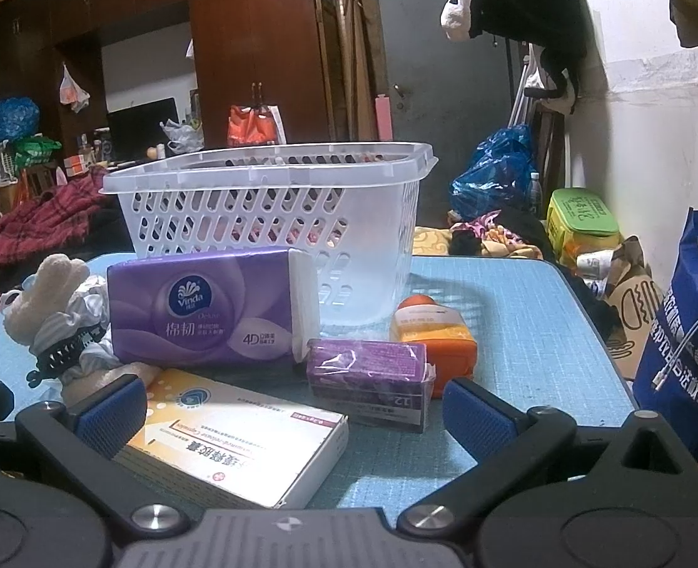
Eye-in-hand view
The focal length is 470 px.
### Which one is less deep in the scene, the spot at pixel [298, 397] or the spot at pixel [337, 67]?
The spot at pixel [298, 397].

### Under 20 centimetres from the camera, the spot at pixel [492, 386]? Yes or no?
No.

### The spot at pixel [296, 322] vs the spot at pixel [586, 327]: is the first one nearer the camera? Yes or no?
Yes.

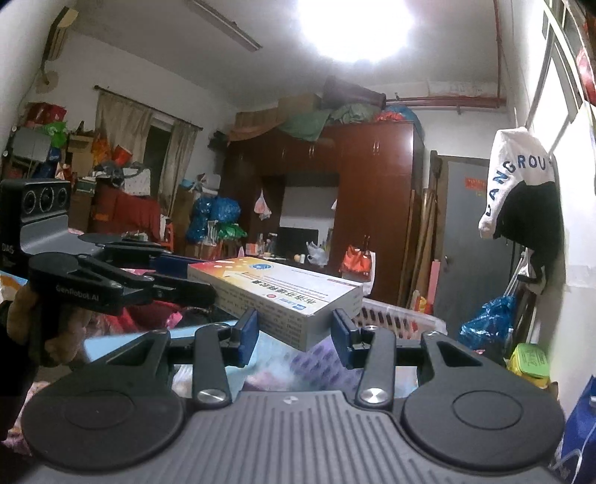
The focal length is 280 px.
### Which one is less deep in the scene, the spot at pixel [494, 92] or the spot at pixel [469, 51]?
The spot at pixel [469, 51].

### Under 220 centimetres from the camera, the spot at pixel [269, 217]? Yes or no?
No.

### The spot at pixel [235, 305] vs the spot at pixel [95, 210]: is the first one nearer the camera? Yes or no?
Yes.

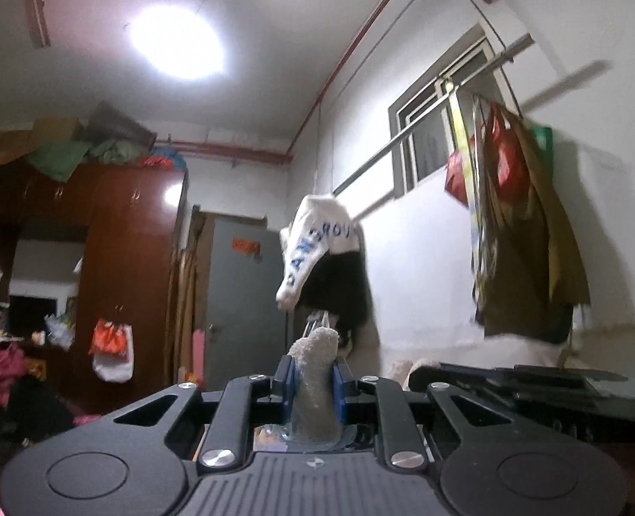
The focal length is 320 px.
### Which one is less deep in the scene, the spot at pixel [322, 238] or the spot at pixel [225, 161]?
The spot at pixel [322, 238].

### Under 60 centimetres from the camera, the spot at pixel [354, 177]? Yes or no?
No.

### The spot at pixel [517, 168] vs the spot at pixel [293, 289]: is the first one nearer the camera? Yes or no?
Yes.

